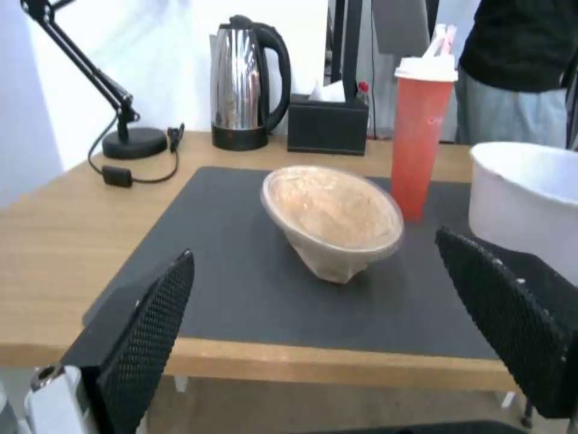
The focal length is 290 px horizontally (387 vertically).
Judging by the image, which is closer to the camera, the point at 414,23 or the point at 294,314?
the point at 294,314

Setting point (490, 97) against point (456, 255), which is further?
point (490, 97)

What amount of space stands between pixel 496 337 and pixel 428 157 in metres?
0.408

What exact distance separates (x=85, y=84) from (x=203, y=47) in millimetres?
366

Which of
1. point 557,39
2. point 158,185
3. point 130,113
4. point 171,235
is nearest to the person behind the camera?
point 171,235

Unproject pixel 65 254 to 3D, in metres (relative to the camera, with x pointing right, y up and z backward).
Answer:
(-0.294, -0.033, -0.383)

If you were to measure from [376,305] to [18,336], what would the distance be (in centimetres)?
36.0

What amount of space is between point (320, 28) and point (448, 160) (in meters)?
0.428

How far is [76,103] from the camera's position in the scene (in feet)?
2.861

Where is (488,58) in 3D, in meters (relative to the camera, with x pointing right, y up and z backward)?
(0.698, 0.430, -1.041)

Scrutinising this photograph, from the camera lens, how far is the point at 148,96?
2.834 ft

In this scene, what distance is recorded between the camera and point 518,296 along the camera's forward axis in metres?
0.079

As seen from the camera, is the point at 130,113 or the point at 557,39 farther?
the point at 557,39

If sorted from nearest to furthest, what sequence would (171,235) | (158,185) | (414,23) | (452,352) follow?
(452,352)
(171,235)
(158,185)
(414,23)

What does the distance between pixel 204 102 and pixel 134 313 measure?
85.8 centimetres

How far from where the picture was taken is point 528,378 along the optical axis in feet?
0.253

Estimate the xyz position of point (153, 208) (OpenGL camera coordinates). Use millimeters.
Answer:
(-228, 15, -493)

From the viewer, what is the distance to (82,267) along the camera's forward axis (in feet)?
1.196

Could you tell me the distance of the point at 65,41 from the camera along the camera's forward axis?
614 millimetres

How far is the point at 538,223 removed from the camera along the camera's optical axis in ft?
1.182

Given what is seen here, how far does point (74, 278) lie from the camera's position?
1.141 feet

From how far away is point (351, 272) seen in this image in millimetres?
338

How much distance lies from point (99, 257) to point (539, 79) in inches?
50.02
